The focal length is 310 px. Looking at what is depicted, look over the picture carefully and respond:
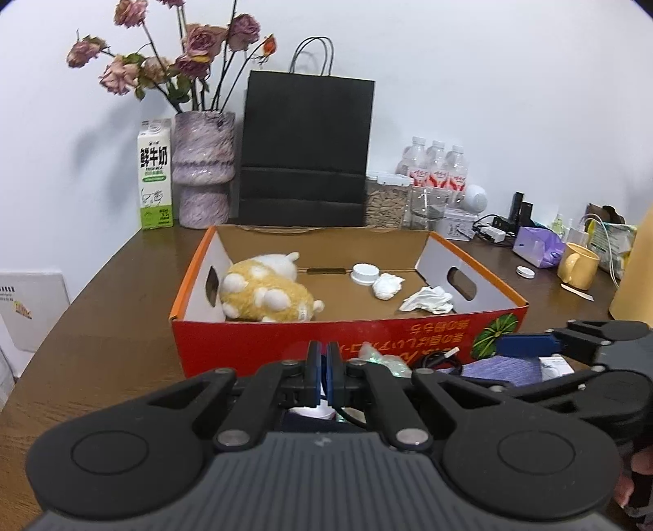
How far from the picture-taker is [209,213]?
23.50 inches

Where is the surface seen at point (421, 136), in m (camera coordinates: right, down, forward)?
(0.254, -0.358, 0.710)

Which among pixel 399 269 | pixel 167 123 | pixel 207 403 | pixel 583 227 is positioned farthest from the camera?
pixel 583 227

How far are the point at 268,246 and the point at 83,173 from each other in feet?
2.009

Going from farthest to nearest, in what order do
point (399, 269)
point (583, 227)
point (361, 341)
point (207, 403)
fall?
point (583, 227), point (399, 269), point (361, 341), point (207, 403)

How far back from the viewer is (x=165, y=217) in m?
0.593

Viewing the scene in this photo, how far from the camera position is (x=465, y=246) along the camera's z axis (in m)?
0.663

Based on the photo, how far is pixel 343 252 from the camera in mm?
455

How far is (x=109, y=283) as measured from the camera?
1.212 ft

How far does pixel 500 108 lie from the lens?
0.695m

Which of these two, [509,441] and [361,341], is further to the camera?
[361,341]

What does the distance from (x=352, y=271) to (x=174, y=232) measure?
0.385 m

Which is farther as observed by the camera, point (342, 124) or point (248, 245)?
point (342, 124)

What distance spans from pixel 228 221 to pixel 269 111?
26.0 cm

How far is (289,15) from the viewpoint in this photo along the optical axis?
1.699 ft

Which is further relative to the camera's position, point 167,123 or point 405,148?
point 405,148

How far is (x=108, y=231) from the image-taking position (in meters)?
0.663

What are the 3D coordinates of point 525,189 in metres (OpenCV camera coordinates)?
(0.669, -0.279, 0.829)

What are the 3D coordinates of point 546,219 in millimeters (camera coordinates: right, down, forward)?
(824, -199, 900)

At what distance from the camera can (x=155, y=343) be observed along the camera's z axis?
278mm

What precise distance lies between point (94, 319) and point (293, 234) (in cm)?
29.7

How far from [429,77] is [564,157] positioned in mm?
632

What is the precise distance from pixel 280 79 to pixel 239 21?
0.157 metres
